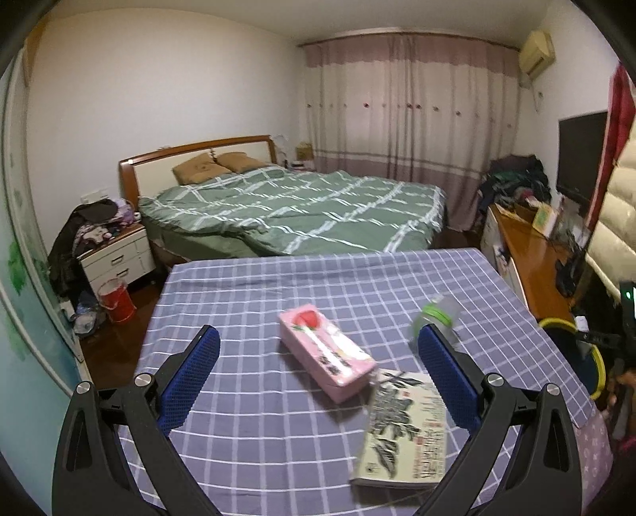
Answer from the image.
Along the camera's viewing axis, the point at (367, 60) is 2.35 meters out.
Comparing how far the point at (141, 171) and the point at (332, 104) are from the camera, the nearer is the point at (141, 171).
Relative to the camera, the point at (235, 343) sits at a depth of 0.31 meters.
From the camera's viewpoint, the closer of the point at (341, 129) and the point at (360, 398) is the point at (360, 398).
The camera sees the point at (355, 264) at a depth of 0.45 meters.
